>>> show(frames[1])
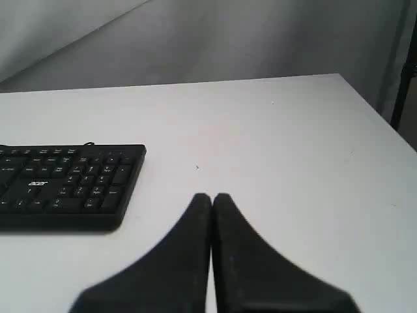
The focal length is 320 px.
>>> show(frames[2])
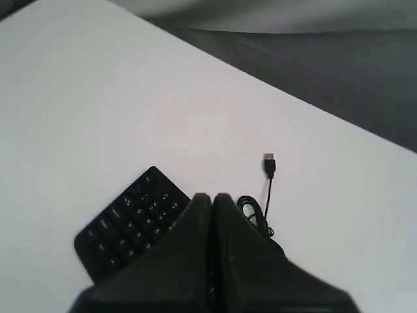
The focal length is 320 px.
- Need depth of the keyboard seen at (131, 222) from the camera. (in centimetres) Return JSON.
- {"value_cm": 40.2}
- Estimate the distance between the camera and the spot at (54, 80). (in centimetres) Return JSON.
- {"value_cm": 60.6}
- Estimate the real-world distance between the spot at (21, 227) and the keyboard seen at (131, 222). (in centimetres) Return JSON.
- {"value_cm": 16.5}
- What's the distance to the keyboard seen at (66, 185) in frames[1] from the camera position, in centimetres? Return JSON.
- {"value_cm": 37.2}
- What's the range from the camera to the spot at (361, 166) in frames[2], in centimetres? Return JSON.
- {"value_cm": 41.4}
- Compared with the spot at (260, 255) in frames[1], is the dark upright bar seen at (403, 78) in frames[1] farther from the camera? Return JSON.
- {"value": true}
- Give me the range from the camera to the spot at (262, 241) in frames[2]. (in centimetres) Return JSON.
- {"value_cm": 8.2}
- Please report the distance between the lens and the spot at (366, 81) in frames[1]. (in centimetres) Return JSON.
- {"value_cm": 86.5}
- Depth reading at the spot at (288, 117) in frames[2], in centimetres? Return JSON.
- {"value_cm": 47.5}
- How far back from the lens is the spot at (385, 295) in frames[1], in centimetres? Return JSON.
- {"value_cm": 26.8}
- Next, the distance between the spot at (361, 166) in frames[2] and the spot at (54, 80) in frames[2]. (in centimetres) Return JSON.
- {"value_cm": 53.9}
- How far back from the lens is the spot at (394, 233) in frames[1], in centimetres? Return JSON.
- {"value_cm": 32.1}
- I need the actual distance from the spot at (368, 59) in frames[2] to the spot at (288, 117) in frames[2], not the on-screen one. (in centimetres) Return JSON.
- {"value_cm": 25.2}
